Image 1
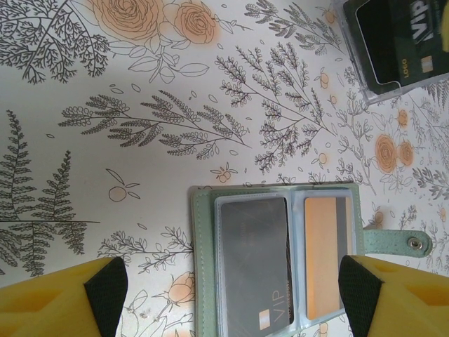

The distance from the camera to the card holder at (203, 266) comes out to 15.6 centimeters.
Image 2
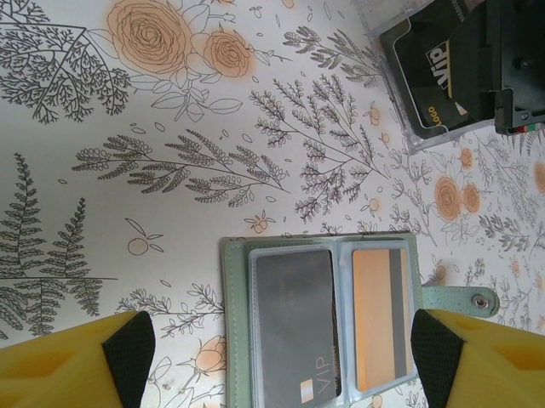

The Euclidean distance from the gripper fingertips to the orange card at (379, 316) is 14.4 centimeters.
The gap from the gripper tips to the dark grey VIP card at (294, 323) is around 9.0 centimeters.
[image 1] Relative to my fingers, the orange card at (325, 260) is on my right.
